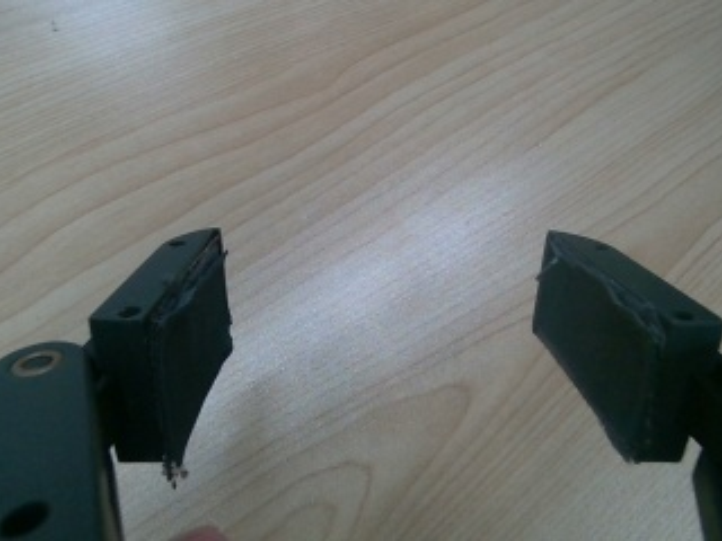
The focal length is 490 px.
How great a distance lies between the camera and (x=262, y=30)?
0.208 metres

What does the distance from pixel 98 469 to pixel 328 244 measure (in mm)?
115

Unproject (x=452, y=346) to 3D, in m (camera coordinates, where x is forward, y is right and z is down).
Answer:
(0.152, 0.028, 0.023)

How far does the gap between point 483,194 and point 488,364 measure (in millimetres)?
64

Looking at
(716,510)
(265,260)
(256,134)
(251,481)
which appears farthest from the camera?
(256,134)

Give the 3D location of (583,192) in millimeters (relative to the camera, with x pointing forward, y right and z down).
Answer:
(186, 84, -30)

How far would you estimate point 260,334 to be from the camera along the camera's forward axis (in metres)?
0.147

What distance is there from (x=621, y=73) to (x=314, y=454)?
209 mm

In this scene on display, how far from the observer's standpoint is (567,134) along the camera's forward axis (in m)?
0.200

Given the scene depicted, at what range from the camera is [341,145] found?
18.4 centimetres

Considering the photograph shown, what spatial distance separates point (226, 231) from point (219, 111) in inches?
2.11

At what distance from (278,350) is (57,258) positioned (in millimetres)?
76

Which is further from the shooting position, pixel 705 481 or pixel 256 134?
pixel 256 134

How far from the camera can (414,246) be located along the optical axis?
167 millimetres

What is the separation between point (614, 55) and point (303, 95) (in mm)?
147

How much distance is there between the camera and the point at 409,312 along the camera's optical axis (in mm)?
156

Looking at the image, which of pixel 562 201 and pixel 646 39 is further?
pixel 646 39

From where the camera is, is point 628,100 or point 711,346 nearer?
point 711,346

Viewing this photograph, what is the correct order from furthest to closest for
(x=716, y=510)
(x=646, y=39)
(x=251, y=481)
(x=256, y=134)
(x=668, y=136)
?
(x=646, y=39) > (x=668, y=136) > (x=256, y=134) > (x=251, y=481) > (x=716, y=510)

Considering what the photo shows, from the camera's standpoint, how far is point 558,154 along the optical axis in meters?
0.194

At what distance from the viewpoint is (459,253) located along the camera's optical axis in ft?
0.551

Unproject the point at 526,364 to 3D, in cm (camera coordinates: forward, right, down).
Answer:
(15.2, 5.1, 2.9)

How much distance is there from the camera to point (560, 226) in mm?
178
